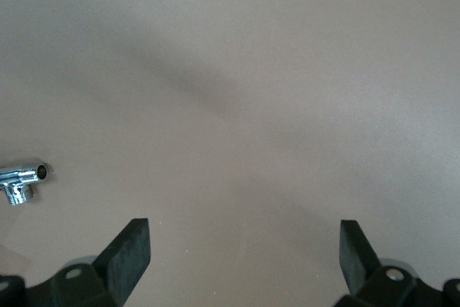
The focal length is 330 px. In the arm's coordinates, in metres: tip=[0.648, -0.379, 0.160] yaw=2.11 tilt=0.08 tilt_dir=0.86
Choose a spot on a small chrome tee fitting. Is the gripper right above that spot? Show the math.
Small chrome tee fitting: at (19, 179)
Spot straight below the gripper: (250, 150)
Error right in the picture: about -0.224 m
Error up in the picture: about -0.020 m
Picture right, in the arm's axes = (cos(yaw), sin(yaw)) = (cos(2.11), sin(2.11)) = (-0.513, 0.858)
Picture up, in the arm's axes = (-sin(yaw), cos(yaw)) = (-0.858, -0.513)
Move = error right * picture right + error up * picture up = -0.224 * (-0.513, 0.858) + (-0.020) * (-0.858, -0.513) = (0.132, -0.182) m
Goal = tip + move = (0.648, -0.379) + (0.132, -0.182) = (0.780, -0.561) m
Distance to move = sqrt(0.132^2 + (-0.182)^2) = 0.225 m
Lined up (within 0.02 m)? 0.225 >= 0.02, so no
